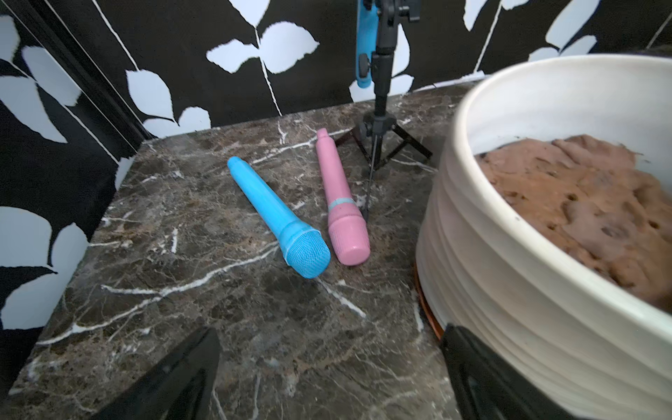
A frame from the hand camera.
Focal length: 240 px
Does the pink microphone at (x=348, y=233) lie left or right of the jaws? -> Hmm, right.
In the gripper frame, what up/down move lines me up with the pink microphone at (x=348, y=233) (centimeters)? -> The up/down move of the end effector in its own frame that lines it up with the pink microphone at (x=348, y=233) is 5.4 cm down.
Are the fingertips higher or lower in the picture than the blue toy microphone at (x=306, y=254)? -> In the picture, the fingertips appear lower than the blue toy microphone at (x=306, y=254).
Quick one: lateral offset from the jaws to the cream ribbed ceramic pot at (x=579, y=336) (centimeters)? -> It comes to 10.1 cm to the right.
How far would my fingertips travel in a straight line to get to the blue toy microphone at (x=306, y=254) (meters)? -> It measures 0.158 m.
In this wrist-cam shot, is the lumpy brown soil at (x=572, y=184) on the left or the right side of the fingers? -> Right!
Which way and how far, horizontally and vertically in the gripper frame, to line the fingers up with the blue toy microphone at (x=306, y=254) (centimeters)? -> Move the gripper 2.5 cm to the left and 7.1 cm down.
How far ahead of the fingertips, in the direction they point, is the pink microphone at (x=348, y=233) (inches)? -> About 6.0 in along the axis.
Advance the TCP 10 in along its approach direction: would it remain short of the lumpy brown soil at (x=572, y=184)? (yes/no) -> No.
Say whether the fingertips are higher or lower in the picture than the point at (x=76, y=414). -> In the picture, the fingertips appear higher than the point at (x=76, y=414).
